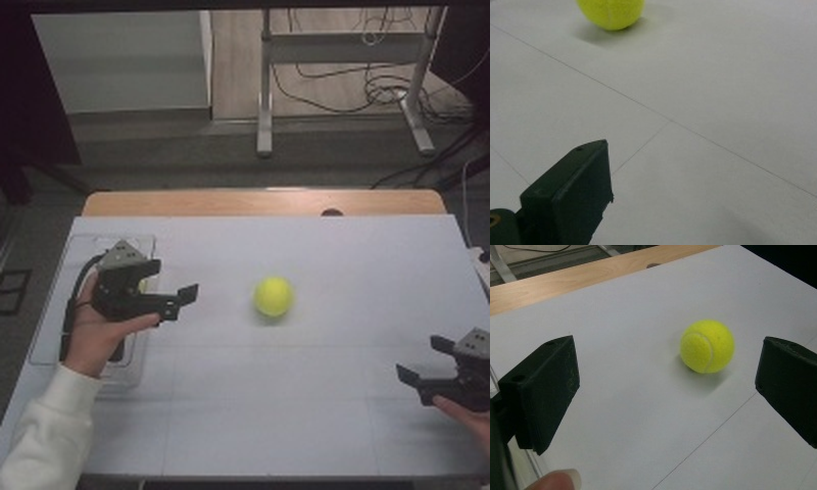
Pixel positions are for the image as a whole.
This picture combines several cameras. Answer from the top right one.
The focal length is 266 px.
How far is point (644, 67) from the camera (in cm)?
23.6
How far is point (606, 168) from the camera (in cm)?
9.6
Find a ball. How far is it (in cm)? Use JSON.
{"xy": [611, 8], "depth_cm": 24.5}
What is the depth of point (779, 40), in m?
0.248
